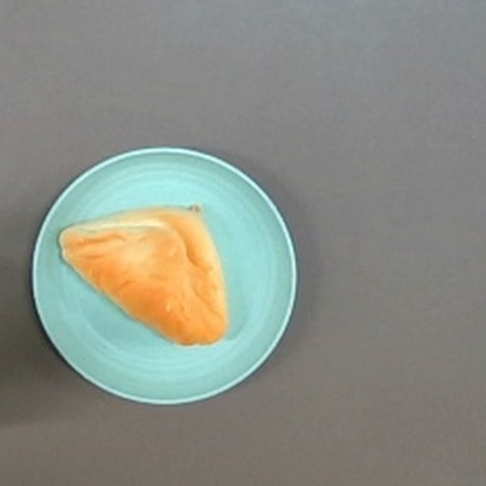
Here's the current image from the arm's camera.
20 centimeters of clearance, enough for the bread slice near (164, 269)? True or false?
True

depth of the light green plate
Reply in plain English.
From the lens, the light green plate is about 64.2 centimeters away.

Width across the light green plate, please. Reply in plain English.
The width across the light green plate works out to 20.0 centimeters.

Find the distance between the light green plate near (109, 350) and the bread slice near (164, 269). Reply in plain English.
The Euclidean distance from the light green plate near (109, 350) to the bread slice near (164, 269) measures 9.7 centimeters.

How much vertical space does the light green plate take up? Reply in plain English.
As it sits, the light green plate is 1.9 centimeters tall.

